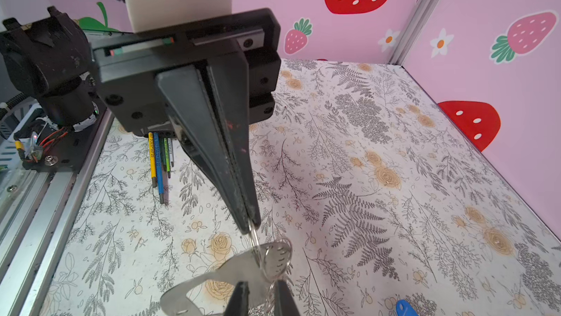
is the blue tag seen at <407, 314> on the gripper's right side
yes
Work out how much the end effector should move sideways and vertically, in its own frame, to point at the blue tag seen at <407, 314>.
0.169m to the right, then 0.178m down
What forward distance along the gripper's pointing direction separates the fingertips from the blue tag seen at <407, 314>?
0.101m
